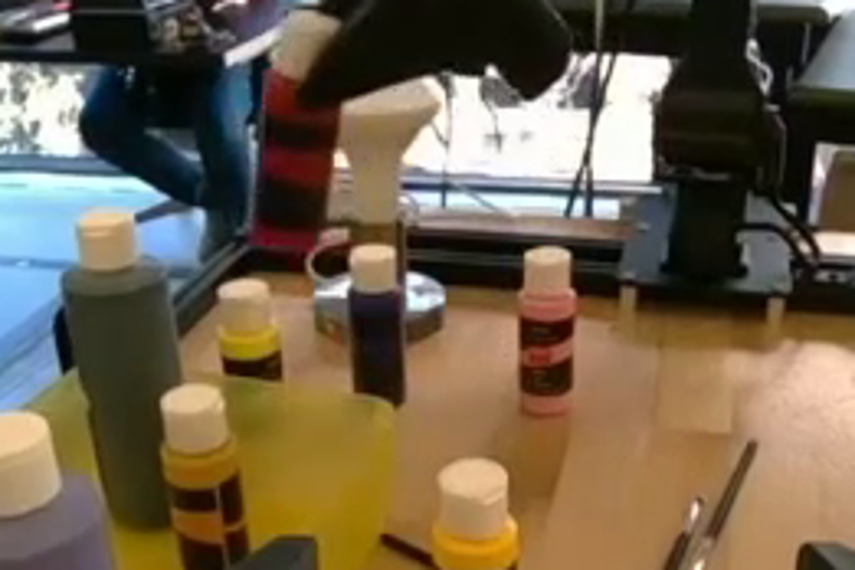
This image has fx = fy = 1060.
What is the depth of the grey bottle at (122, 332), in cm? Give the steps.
Real span ≈ 16.3 cm
Opposite edges: (102, 209), (154, 526)
Span in pixels = √((154 - 102)² + (526 - 209)²) = 321 px
Depth = focal length × real span / span in pixels = 1060 × 16.3 / 321 = 53.8 cm
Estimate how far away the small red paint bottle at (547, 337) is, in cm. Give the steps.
Real span ≈ 10.3 cm
Opposite edges: (547, 247), (547, 414)
Span in pixels = 414 - 247 = 167 px
Depth = focal length × real span / span in pixels = 1060 × 10.3 / 167 = 65.4 cm
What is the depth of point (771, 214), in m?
0.841
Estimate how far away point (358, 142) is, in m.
0.700
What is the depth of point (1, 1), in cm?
219.4
